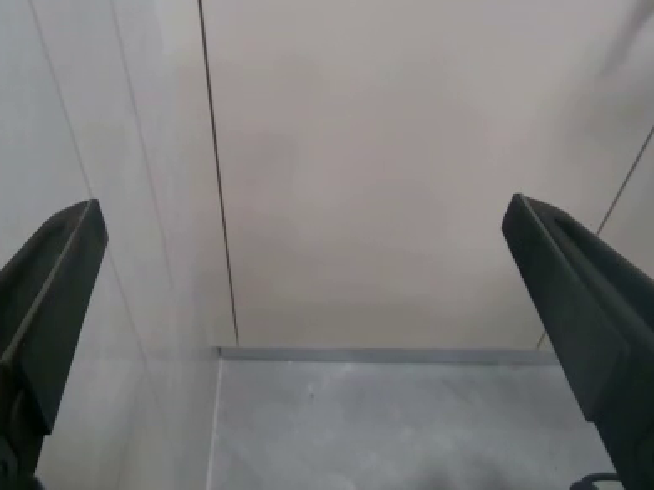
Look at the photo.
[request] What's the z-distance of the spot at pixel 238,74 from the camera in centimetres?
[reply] roughly 44.2 centimeters
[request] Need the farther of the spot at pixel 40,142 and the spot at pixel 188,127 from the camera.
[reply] the spot at pixel 188,127
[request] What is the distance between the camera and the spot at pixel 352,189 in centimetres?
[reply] roughly 53.9 centimeters
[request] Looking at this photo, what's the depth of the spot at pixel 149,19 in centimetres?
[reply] roughly 37.4 centimeters
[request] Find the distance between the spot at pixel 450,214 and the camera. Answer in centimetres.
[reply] roughly 57.0 centimeters
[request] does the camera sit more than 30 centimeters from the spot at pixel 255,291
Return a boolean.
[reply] true
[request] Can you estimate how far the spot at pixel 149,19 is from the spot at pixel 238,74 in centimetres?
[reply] roughly 8.9 centimeters
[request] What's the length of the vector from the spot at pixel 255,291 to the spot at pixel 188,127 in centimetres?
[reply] roughly 23.1 centimeters
